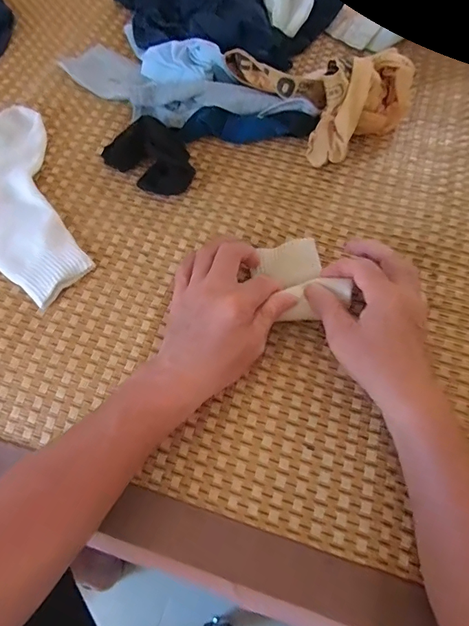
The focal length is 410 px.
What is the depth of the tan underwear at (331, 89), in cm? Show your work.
Edge pixels: (229, 69), (415, 69)
Actual span ≈ 23.0 cm
Span in pixels = 415 − 229 = 186 px
Distance = focal length × actual span / span in pixels = 410 × 23.0 / 186 = 50.7 cm
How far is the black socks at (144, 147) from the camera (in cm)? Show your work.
Edge pixels: (118, 135), (189, 186)
Actual span ≈ 10.3 cm
Span in pixels = √((189 − 118)² + (186 − 135)²) = 87 px
Distance = focal length × actual span / span in pixels = 410 × 10.3 / 87 = 48.5 cm
